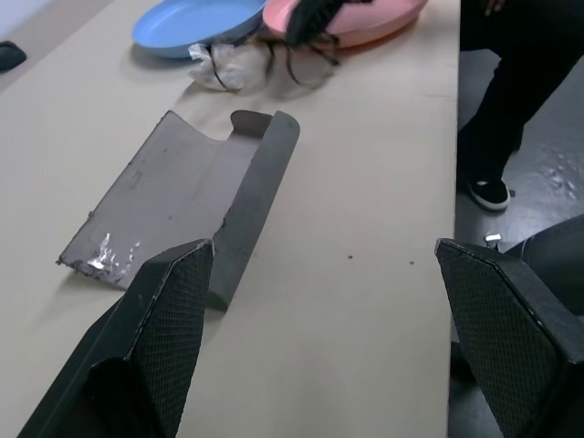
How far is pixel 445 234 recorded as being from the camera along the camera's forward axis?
0.213m

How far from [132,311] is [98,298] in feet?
0.669

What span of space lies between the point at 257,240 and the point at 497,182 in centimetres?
106.4

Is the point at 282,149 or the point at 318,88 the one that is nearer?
the point at 282,149

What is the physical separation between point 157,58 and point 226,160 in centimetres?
25.3

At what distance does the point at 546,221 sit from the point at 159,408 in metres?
1.209

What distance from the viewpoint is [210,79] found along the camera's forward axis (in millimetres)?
366

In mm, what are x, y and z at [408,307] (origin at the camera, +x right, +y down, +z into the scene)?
(61, 46, 189)

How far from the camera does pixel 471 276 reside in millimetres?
84

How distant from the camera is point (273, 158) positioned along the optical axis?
0.249 metres

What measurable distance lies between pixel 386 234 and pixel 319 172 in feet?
0.244

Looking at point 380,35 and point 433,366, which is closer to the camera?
point 433,366

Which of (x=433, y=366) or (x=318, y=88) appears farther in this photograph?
(x=318, y=88)

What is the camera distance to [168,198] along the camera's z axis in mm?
281

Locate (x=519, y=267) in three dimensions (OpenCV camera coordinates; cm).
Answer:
(4.7, 1.0, 7.4)

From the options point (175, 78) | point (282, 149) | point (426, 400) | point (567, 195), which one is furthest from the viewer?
point (567, 195)

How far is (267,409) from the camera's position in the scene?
0.172m

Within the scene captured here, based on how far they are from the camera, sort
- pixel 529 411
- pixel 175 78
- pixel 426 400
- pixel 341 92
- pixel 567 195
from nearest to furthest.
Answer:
pixel 529 411, pixel 426 400, pixel 341 92, pixel 175 78, pixel 567 195

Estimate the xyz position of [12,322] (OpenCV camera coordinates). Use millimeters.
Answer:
(-190, 69, 241)

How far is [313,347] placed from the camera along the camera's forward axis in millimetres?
186

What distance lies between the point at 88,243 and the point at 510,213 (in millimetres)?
1127

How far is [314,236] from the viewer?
0.758ft

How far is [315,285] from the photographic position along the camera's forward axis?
0.209 m
